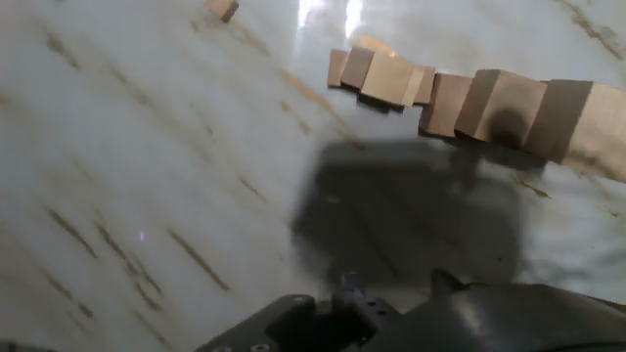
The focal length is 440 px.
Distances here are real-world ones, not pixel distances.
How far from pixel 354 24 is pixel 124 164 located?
0.255 meters

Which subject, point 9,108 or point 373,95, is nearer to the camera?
point 373,95

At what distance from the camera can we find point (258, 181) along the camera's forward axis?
0.428 meters

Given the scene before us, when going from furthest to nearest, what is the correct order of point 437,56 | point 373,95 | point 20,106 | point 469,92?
point 20,106 → point 437,56 → point 469,92 → point 373,95

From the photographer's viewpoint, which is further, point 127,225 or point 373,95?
point 127,225

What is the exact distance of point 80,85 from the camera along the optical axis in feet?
1.365

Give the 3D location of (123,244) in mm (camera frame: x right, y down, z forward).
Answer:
(-199, 68, 452)

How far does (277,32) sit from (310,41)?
3.1cm

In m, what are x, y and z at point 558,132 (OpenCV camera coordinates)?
(0.146, -0.028, 0.272)

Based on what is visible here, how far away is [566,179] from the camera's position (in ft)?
1.350

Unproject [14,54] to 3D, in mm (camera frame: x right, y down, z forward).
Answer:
(-285, -115, 413)

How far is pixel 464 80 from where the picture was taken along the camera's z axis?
1.144 feet

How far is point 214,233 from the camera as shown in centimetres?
44.3

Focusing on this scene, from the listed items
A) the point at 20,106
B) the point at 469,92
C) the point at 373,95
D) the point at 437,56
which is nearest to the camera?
the point at 373,95

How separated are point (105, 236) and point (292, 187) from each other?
0.200 meters

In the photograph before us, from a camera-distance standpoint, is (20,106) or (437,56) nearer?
(437,56)

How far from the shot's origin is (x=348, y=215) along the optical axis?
431 mm

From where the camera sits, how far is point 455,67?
394mm

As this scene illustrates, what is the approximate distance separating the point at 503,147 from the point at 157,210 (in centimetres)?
33.7

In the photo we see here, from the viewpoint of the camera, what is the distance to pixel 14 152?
43.5cm

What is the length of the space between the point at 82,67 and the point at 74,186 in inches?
4.57

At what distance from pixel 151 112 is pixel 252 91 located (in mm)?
100

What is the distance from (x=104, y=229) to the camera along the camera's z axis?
44.9cm
